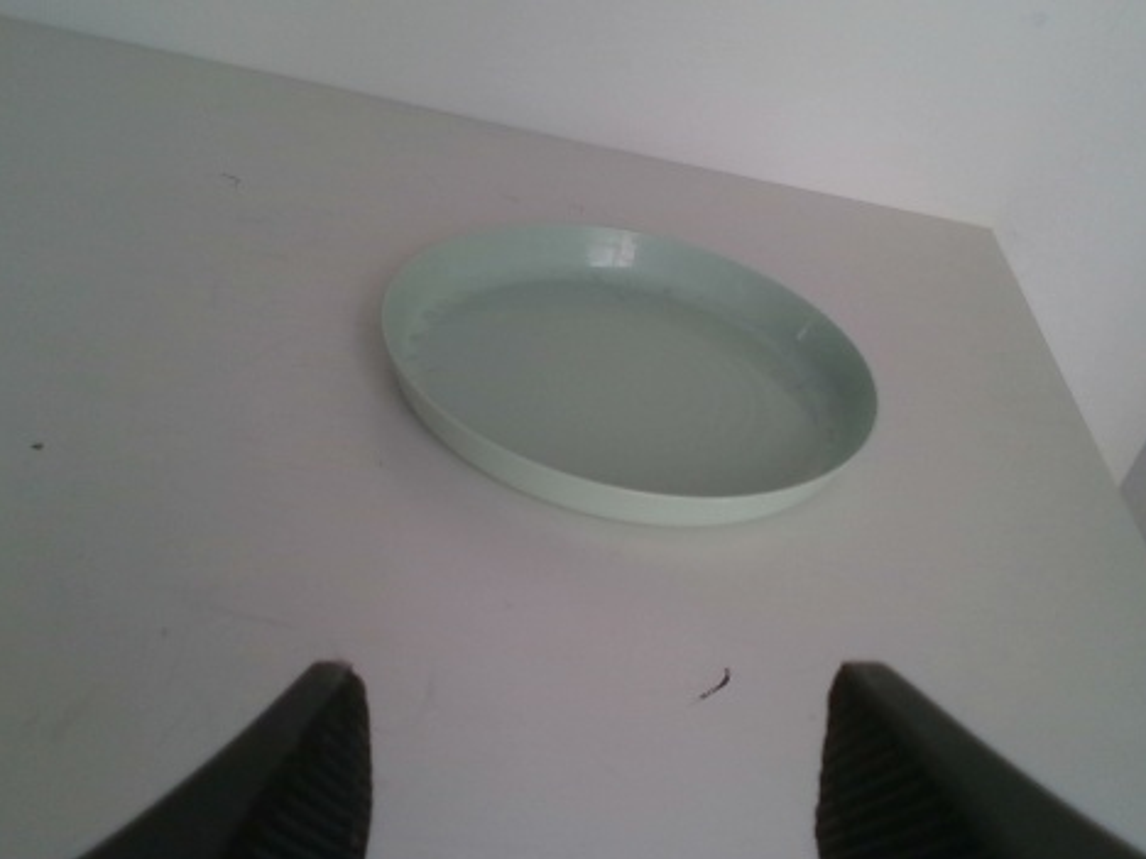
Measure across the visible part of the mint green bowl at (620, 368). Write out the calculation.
Actual span ≈ 18.0 cm
Opposite edges: (382, 321), (870, 429)
Apparent span = √((870 - 382)² + (429 - 321)²) = 500 px
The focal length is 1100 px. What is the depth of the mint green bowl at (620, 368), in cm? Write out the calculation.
Depth = focal length × actual span / apparent span = 1100 × 18.0 / 500 = 39.6 cm
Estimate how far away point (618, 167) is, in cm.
60.0
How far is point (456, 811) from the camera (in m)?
0.256
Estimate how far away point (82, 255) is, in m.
0.429
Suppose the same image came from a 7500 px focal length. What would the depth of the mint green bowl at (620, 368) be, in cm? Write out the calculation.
Depth = focal length × actual span / apparent span = 7500 × 18.0 / 500 = 270.0 cm
